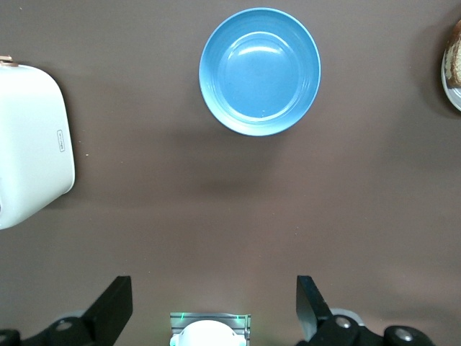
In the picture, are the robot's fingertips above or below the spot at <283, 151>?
The robot's fingertips appear below the spot at <283, 151> in the picture.
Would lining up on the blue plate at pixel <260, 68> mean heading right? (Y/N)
Y
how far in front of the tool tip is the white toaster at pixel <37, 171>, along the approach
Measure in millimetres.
The white toaster at pixel <37, 171>: 261 mm.
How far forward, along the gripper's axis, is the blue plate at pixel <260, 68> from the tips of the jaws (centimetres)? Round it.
About 32 cm, forward only.
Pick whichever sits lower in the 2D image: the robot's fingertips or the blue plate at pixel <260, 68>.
In the 2D image, the robot's fingertips appear lower than the blue plate at pixel <260, 68>.
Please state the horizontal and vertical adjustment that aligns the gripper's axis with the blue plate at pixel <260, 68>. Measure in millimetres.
Move 56 mm to the right and 215 mm up.
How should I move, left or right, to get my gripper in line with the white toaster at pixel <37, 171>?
Left, no doubt.
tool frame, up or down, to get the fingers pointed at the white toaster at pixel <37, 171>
Go up.
